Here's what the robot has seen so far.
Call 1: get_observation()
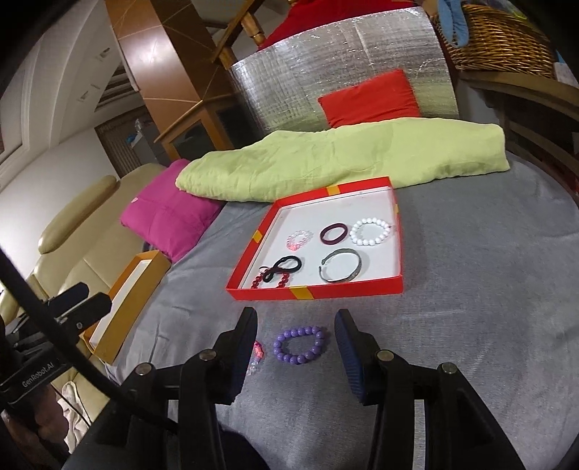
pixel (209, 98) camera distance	80.5cm
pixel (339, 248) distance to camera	34.0cm
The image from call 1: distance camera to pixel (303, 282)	32.1cm
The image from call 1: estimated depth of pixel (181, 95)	78.0cm
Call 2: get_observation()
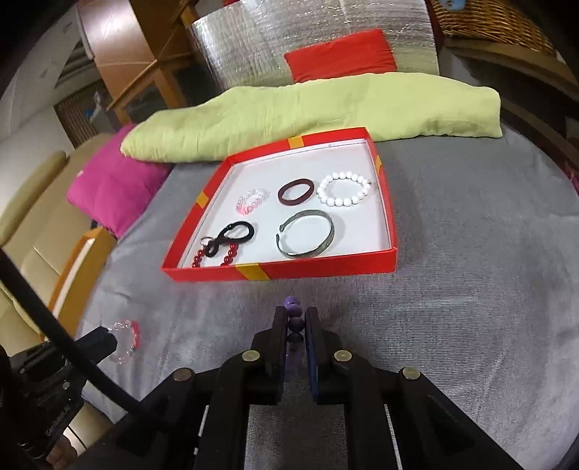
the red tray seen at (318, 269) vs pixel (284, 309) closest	pixel (284, 309)
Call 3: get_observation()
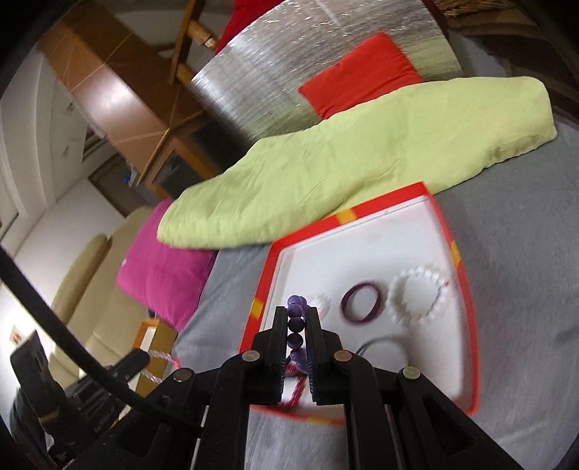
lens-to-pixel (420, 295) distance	18.8cm
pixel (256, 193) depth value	42.0cm
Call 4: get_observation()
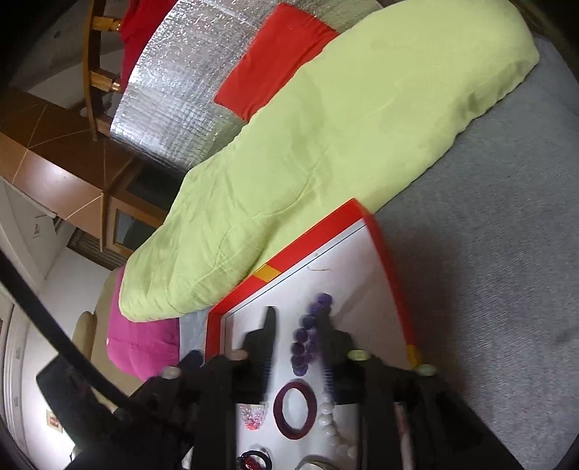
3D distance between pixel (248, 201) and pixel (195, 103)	66.3cm
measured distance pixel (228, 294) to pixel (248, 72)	61.5cm
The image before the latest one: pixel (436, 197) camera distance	25.6cm
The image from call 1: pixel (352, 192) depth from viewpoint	44.5cm
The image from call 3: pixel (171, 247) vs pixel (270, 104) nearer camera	pixel (171, 247)
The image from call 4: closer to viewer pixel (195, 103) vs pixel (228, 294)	pixel (228, 294)
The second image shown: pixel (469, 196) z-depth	20.1cm
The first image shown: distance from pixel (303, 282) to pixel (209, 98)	100.7cm
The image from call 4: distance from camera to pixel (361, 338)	13.9cm
